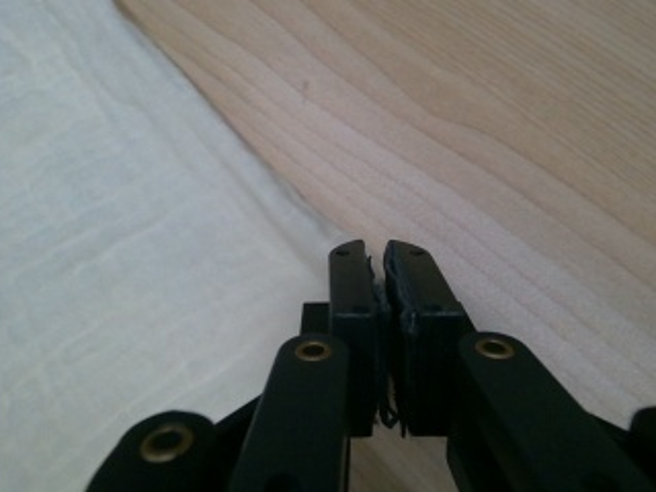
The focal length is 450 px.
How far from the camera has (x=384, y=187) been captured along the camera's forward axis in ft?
0.425

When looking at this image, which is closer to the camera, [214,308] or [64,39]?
[214,308]

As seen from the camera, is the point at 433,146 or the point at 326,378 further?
the point at 433,146

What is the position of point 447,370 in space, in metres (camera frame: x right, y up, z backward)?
(0.020, -0.021, -0.074)

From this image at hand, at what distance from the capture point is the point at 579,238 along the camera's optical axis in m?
0.119

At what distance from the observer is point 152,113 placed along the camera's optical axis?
0.146 m

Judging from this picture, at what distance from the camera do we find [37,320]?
12.0 cm

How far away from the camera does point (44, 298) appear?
0.123 m

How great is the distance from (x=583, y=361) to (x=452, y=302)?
0.054 metres

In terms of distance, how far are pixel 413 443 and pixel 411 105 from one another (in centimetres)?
9.8

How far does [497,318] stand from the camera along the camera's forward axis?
0.112 meters

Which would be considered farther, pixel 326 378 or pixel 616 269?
pixel 616 269

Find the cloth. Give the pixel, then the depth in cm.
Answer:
(89,206), 13.3 cm

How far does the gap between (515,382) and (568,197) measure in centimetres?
8.3

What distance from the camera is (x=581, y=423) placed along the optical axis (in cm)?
5.3

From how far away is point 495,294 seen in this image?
11.4cm

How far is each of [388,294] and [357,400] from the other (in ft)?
0.075

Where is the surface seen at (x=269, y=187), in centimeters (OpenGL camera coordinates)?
(-1.7, 1.7, -13.2)
